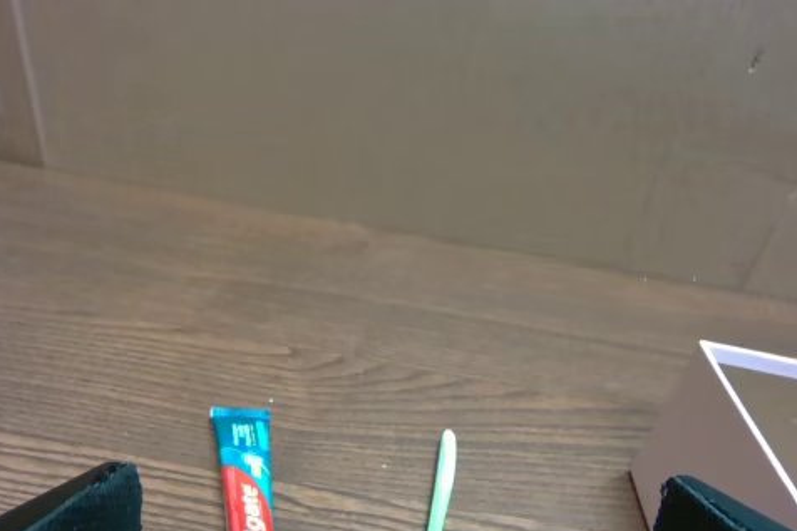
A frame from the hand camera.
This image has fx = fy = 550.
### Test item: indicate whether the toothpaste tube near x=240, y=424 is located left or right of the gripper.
It's left for the toothpaste tube near x=240, y=424.

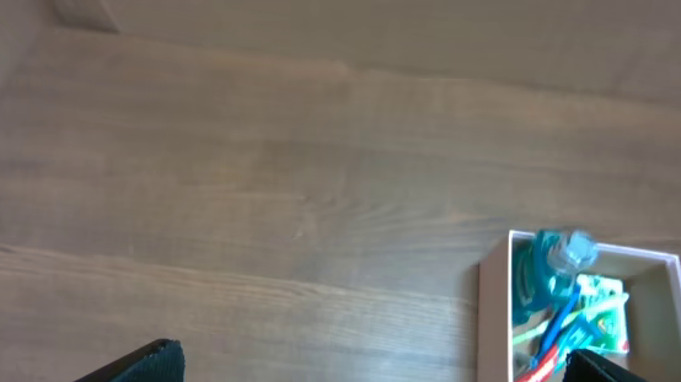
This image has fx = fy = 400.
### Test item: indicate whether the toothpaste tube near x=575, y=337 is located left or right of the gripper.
It's right for the toothpaste tube near x=575, y=337.

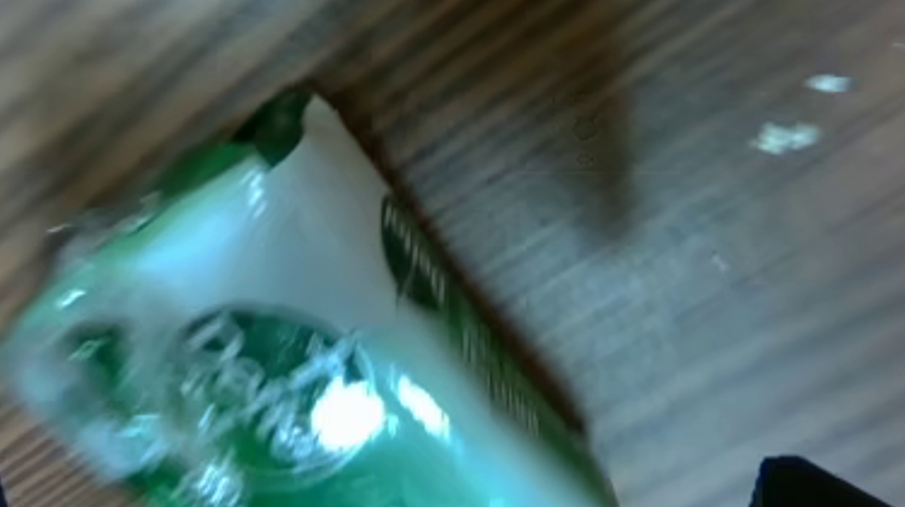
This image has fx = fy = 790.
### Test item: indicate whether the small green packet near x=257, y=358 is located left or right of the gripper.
It's left for the small green packet near x=257, y=358.

